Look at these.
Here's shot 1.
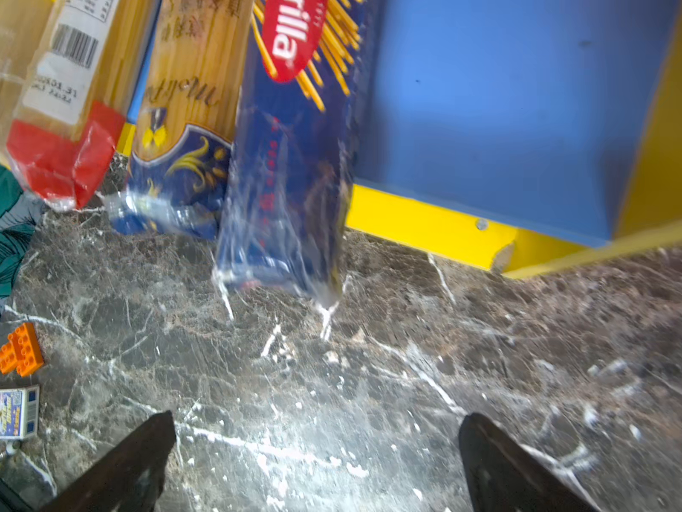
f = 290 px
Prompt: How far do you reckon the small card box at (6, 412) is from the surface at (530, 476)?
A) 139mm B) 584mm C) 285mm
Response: B)

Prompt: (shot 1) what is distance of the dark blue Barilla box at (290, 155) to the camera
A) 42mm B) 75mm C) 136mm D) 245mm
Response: C)

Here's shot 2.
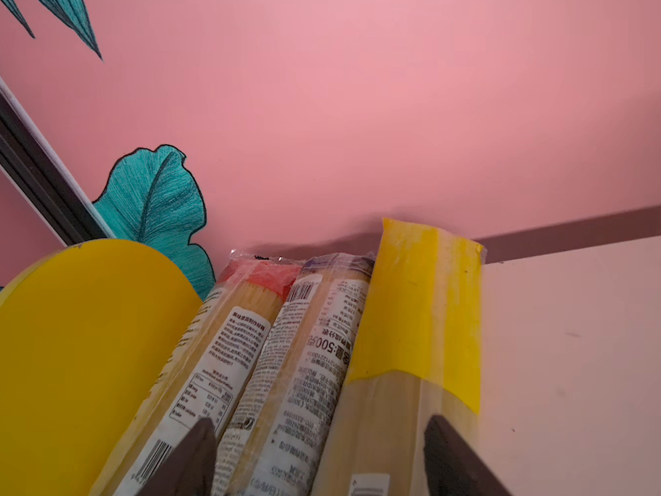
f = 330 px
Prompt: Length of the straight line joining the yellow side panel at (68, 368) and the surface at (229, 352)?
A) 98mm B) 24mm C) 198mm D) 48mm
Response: A)

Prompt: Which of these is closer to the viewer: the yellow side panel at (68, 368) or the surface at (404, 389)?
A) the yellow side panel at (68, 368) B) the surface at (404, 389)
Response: B)

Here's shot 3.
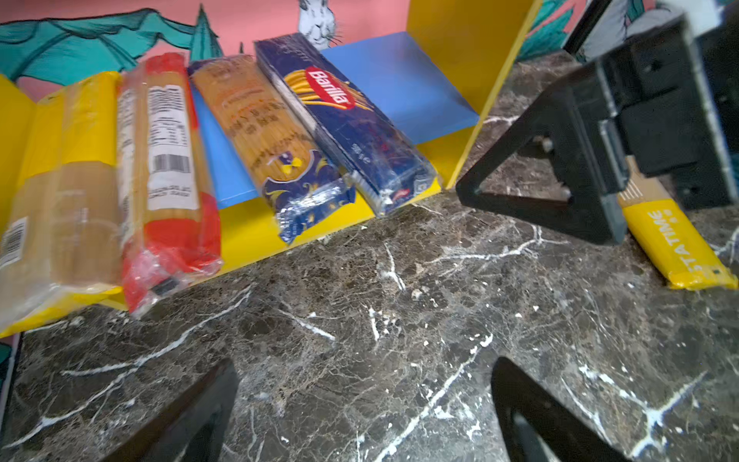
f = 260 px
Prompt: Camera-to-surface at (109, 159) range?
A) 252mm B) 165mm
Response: A)

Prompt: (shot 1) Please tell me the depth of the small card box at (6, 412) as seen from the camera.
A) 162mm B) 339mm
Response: B)

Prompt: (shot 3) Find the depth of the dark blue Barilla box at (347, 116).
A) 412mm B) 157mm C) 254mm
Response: C)

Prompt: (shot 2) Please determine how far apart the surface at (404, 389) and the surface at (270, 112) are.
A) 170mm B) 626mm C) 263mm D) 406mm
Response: C)

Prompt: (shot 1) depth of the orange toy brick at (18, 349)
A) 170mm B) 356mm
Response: B)

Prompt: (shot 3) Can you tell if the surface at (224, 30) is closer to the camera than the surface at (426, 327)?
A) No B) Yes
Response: A)

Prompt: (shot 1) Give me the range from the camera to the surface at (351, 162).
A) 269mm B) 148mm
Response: B)

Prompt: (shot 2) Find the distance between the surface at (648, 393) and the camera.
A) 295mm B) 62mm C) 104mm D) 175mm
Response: D)

